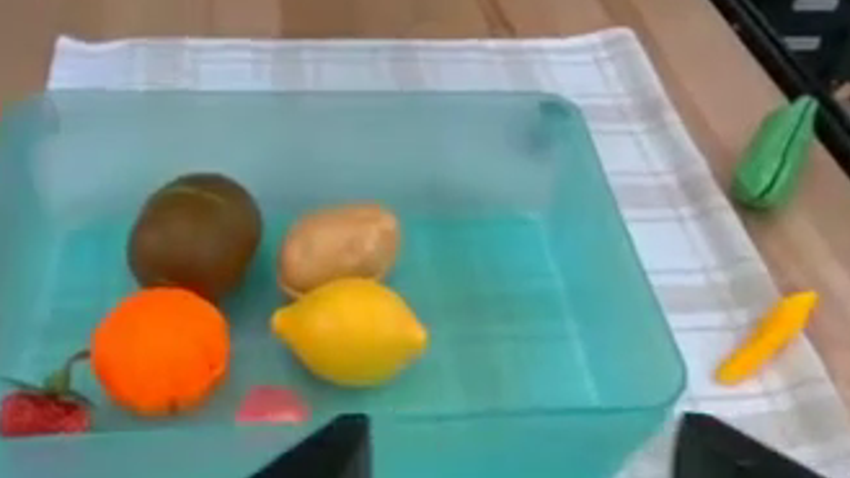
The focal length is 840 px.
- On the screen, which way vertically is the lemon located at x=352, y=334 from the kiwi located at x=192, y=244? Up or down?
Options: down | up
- down
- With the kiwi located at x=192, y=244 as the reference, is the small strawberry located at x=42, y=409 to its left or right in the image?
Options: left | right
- left
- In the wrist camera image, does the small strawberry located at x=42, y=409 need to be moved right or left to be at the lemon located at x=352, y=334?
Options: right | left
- right
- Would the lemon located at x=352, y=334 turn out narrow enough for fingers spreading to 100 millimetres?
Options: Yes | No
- Yes
